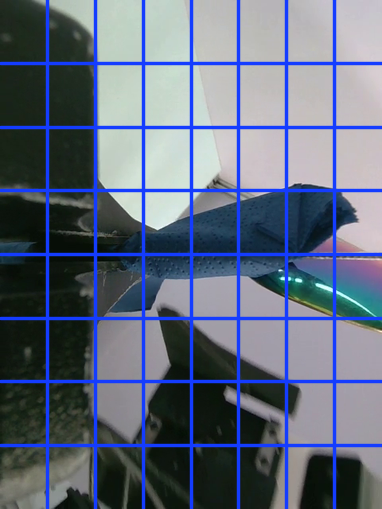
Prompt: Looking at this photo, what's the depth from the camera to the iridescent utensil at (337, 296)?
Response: Around 105 mm

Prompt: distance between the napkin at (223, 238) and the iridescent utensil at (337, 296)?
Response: Around 46 mm

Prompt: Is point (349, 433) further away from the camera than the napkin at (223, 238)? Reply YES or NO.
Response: YES

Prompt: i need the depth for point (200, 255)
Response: Around 96 mm

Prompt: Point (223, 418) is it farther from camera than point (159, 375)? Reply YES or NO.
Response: NO

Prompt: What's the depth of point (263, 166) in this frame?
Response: Around 813 mm

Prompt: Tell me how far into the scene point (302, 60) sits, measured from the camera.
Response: Around 508 mm

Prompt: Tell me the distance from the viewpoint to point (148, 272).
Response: Around 103 mm

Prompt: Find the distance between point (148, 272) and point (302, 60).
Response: Around 561 mm

